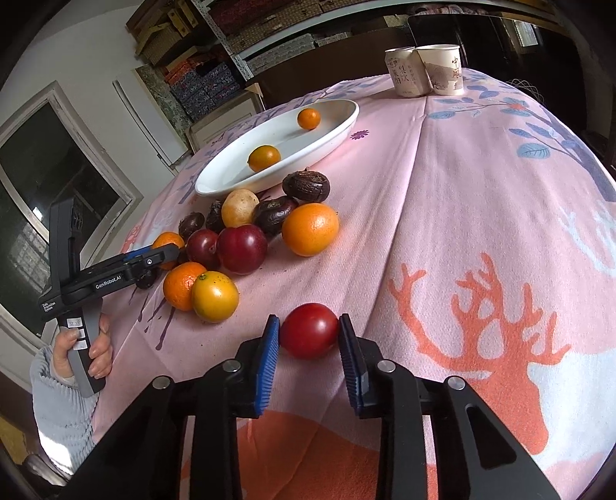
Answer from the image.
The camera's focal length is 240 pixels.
Operator: If someone named the wrong side of the paper cup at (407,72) for the orange fruit at (308,230) from the camera's view, which side would a correction say: left or right?
(A) left
(B) right
Robot: (A) left
Operator: Subtracting the camera distance of the paper cup from that of the orange fruit at (308,230), is the result negative or positive?
(A) positive
(B) negative
Robot: (B) negative
Operator: Copying the photo's arrangement of the orange fruit at (308,230) and the paper cup onto a shelf, which side would the paper cup occupy, right or left?
(A) right
(B) left
Robot: (A) right
Operator: A rope from the camera is just long enough to reach the orange fruit at (308,230). Would it reach the paper cup too?
(A) no
(B) yes
Robot: (A) no
